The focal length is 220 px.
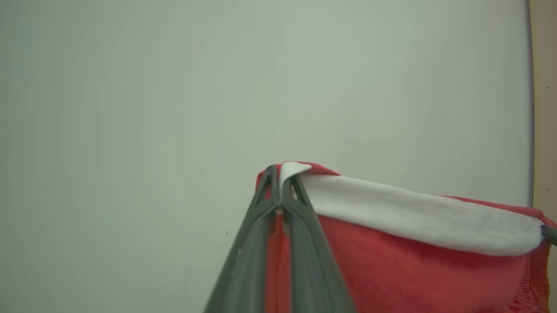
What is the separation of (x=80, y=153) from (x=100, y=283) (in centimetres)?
27.0

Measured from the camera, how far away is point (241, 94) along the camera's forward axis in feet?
1.82

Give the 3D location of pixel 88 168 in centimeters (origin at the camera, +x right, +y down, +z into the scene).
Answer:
(-39.2, 2.5, 43.5)

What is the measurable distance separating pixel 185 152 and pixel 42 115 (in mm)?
285

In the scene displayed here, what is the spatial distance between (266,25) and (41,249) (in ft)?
2.31

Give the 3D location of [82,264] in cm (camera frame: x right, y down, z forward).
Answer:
(-39.6, 21.8, 42.2)

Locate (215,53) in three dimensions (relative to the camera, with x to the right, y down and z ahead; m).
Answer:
(-0.159, -0.260, 0.539)

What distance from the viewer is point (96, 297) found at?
1.398 ft

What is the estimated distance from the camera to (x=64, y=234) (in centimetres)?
41.5

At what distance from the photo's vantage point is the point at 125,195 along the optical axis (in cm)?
45.8

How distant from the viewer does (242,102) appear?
55.6 centimetres

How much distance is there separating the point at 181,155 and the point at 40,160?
0.27m

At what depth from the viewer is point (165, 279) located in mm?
471

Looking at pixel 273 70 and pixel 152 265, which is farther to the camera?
pixel 273 70

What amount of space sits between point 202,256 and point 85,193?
0.28 meters

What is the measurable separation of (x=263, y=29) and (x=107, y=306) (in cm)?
72.7

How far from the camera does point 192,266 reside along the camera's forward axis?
493mm

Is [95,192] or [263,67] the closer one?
[95,192]

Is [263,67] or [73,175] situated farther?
[263,67]

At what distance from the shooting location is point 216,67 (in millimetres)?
540

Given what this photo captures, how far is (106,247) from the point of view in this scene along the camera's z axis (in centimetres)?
43.8
